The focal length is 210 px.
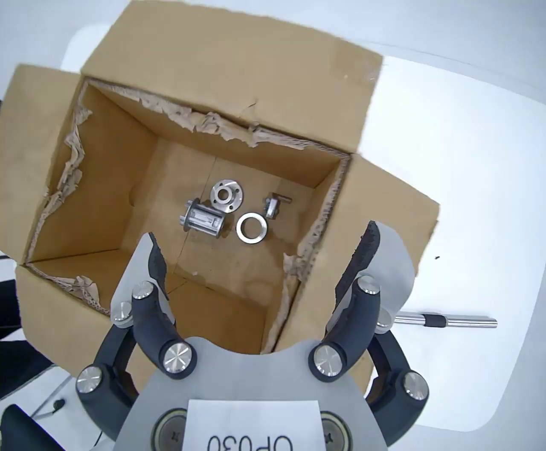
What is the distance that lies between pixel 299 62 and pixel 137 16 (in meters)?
0.199

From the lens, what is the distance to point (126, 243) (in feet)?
1.155

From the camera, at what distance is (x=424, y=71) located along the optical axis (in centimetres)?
32.7

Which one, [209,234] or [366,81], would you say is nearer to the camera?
[366,81]

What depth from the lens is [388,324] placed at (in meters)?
0.074

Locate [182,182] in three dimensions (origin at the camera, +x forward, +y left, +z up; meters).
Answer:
(0.351, 0.142, 0.060)

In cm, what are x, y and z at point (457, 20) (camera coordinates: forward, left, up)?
(90.3, -101.6, 102.7)

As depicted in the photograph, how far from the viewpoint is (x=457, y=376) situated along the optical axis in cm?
30.5

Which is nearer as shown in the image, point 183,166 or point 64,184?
point 64,184

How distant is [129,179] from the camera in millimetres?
320

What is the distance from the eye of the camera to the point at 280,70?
0.627 feet

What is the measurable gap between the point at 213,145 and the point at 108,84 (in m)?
0.130

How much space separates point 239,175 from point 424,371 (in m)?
0.451

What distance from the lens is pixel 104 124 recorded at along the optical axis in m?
0.246

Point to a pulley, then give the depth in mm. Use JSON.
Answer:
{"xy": [202, 220], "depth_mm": 309}

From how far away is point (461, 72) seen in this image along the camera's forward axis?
0.906 m

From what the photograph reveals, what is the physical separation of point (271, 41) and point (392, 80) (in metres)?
0.261
